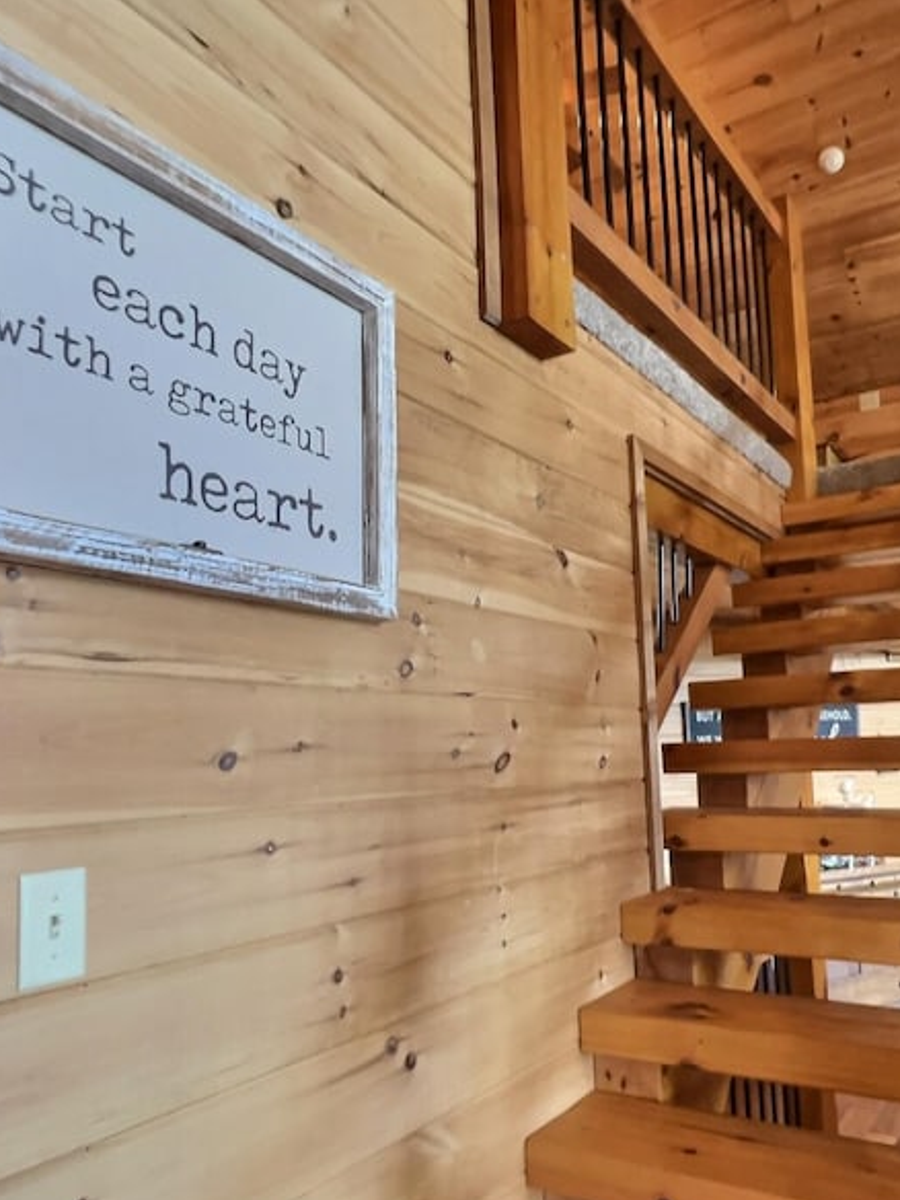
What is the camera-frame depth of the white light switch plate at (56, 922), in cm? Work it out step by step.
Opposite edges: (52, 870), (52, 989)
Real size parallel to the image plane: about 11.7 cm
Size in the image = 989 - 870 = 119 px
Focal length: about 940 px
Depth = focal length * real size / size in the image = 940 * 11.7 / 119 = 92.4 cm
